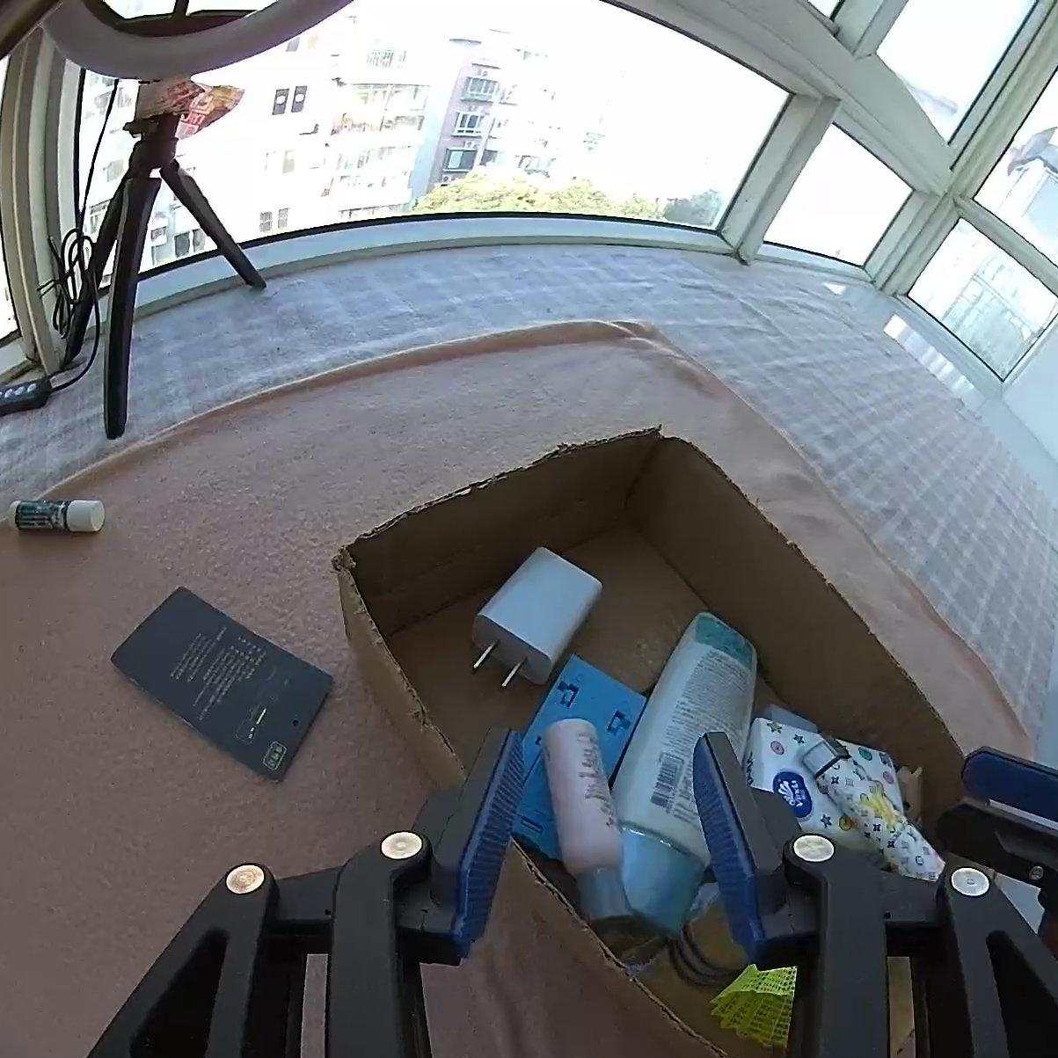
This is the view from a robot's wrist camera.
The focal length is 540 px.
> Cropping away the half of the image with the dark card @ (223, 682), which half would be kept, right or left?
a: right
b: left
a
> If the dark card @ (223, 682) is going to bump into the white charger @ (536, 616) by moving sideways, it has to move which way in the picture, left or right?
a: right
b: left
a
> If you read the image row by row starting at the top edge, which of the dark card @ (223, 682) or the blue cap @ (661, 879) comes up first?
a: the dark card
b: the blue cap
a
